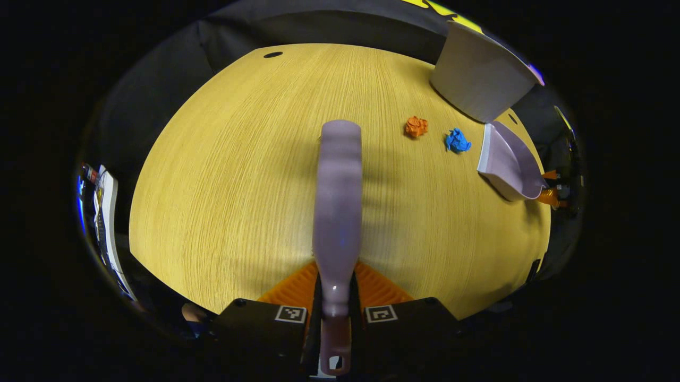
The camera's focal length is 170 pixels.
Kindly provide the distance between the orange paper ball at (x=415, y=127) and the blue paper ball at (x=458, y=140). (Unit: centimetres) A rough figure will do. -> 7 centimetres.
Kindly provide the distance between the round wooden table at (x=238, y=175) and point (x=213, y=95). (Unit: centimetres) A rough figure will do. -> 24 centimetres.
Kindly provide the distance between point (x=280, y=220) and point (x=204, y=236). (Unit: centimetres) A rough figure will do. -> 10 centimetres.
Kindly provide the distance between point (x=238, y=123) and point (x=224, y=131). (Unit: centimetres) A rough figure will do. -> 2 centimetres.
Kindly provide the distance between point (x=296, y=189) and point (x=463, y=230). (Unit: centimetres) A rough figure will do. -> 19 centimetres.
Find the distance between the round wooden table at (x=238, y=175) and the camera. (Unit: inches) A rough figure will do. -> 6 inches.
